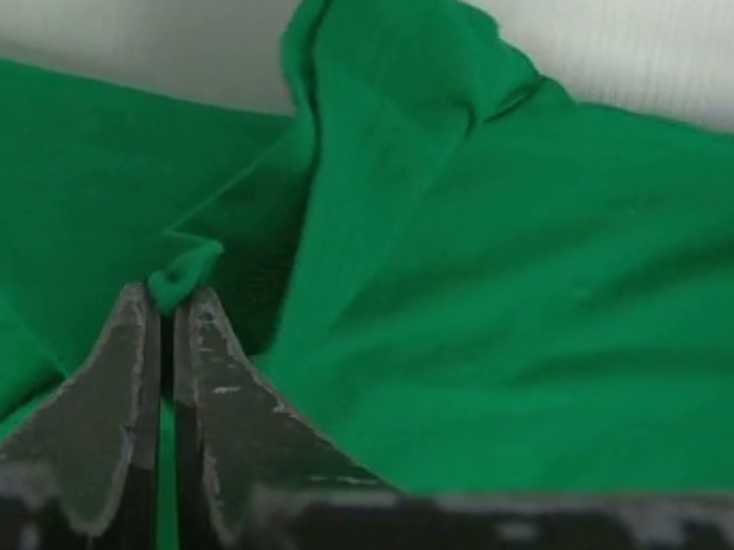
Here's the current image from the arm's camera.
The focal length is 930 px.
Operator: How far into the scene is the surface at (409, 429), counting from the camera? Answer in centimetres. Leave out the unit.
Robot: 31.1
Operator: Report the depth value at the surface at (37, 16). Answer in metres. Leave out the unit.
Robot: 0.248
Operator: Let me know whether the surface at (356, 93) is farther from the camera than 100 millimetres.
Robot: yes
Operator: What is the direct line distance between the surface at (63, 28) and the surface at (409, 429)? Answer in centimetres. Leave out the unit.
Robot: 16.6
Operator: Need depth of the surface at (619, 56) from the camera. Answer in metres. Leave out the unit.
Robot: 0.308
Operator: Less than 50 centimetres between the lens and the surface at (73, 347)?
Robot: yes
